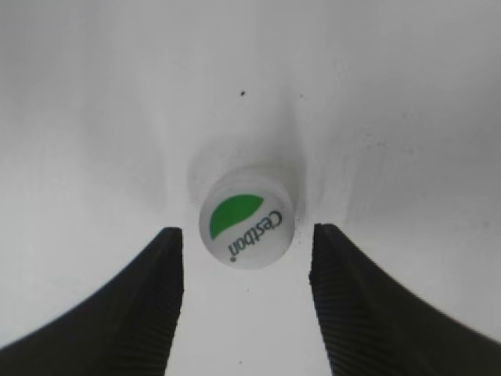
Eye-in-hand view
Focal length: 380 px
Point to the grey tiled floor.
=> no grey tiled floor in this image
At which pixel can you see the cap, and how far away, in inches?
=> 246,223, 5 inches
